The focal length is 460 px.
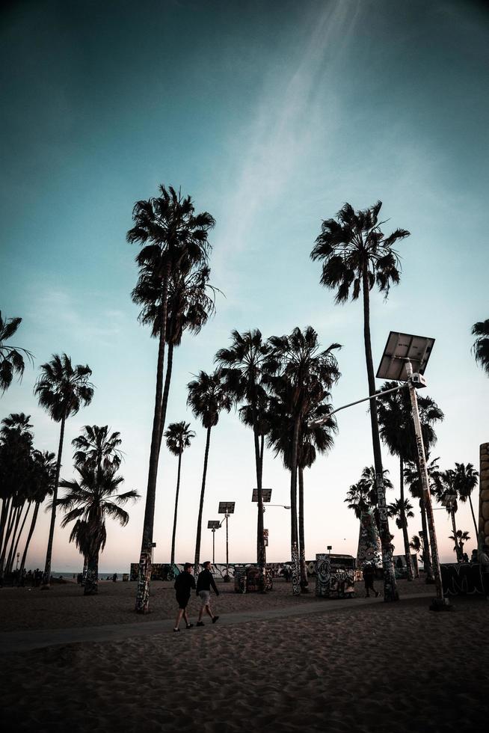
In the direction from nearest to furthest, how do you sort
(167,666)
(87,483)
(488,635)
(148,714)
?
(148,714) → (167,666) → (488,635) → (87,483)

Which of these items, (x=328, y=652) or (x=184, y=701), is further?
(x=328, y=652)

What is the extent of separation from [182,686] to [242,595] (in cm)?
2213

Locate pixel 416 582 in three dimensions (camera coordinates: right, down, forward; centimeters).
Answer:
(1296, 1622, 3466)

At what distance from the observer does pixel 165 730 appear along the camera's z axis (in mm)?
5043

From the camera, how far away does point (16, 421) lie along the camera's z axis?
191 feet

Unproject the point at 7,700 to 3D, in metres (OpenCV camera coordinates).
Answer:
(-3.00, 4.22, 5.83)

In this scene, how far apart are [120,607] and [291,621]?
9934 millimetres

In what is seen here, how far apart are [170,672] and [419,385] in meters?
11.3

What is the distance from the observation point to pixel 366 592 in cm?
2650

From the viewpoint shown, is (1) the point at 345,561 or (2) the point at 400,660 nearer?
(2) the point at 400,660

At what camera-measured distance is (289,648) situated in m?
9.40

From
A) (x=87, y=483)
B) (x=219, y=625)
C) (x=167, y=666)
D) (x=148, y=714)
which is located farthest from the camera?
(x=87, y=483)

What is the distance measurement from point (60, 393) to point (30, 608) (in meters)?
20.8

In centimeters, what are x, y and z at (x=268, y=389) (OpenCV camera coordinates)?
(169, 159, 3203)

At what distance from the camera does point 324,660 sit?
8.32 m

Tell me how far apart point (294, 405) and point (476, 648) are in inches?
830

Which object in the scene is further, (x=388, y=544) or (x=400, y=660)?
(x=388, y=544)

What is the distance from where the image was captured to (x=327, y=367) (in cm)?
2981

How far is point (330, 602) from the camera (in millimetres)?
20609

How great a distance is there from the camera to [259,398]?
32250 mm

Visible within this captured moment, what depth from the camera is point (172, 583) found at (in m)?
41.8

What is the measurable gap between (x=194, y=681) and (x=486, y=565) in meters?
14.8
